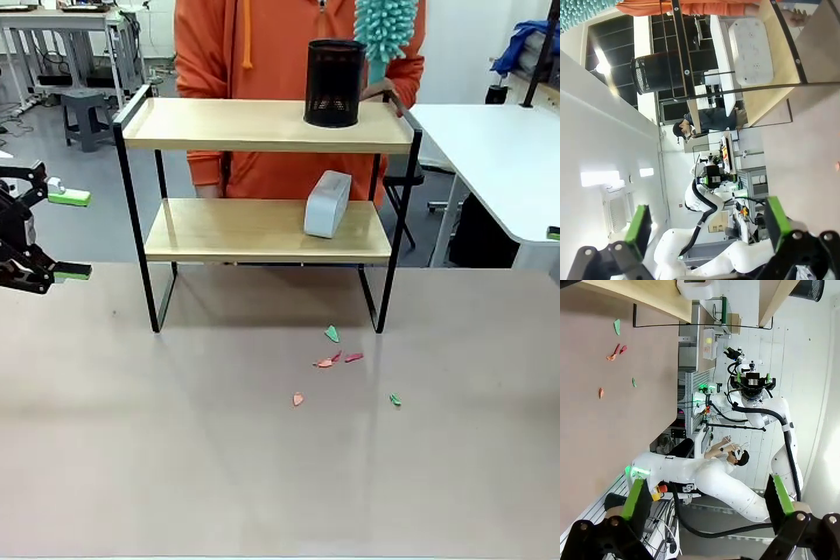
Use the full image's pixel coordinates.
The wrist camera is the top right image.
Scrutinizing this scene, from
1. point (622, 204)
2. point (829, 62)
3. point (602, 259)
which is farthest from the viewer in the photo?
point (622, 204)

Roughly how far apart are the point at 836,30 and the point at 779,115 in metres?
0.476

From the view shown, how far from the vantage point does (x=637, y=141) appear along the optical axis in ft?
14.740

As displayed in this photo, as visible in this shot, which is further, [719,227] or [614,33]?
[614,33]

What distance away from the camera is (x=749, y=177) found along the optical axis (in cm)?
240.9

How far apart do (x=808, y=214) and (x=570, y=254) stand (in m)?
2.328

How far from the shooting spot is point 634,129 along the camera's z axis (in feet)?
14.452

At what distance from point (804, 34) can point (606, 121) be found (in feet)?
10.600

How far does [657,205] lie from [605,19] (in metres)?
5.339

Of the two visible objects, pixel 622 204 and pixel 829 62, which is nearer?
pixel 829 62

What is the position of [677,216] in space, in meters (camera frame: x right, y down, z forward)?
(-0.600, 2.140, 5.651)

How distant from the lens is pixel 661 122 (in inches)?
224.66

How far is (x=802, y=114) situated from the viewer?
585 millimetres

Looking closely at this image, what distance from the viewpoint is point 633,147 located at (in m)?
4.199

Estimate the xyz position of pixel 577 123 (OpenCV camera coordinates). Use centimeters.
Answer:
(-151.6, -21.1, 233.3)

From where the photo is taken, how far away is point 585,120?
252.9 cm

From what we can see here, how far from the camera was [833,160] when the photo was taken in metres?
0.444
